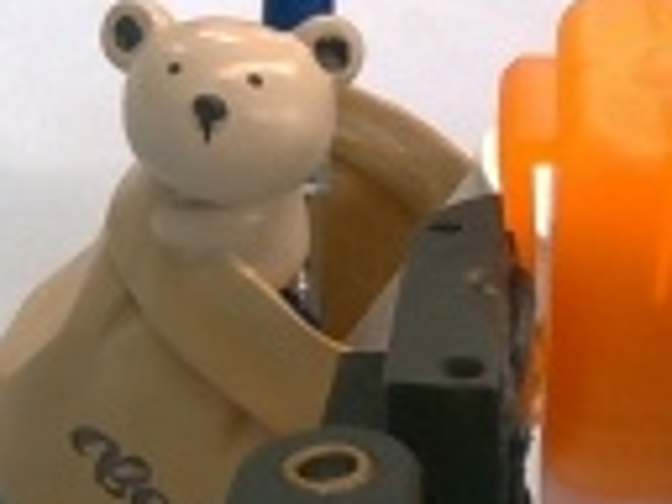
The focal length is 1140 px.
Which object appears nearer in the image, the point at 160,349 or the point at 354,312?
the point at 160,349

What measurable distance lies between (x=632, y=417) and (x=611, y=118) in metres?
0.02

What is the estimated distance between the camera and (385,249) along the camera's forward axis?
0.22m

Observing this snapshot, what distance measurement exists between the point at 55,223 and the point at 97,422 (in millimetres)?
92

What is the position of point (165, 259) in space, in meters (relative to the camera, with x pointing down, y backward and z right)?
(0.001, -0.166, -0.023)

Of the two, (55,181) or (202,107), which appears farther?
(55,181)

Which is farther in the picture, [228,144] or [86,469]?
[86,469]

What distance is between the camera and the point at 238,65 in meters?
0.15

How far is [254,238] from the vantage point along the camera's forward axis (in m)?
0.16

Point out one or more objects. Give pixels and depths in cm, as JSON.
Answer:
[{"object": "orange marker", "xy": [648, 280], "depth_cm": 8.1}]

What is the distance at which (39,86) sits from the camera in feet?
0.97

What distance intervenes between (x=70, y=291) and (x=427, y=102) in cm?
21.4

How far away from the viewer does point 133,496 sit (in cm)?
18.4

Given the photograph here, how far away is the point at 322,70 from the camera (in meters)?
0.16

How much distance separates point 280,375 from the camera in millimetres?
163

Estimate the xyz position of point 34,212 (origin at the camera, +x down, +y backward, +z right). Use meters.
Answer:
(-0.009, -0.264, -0.065)

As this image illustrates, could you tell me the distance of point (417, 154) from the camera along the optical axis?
0.21 meters

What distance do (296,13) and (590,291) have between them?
0.381ft
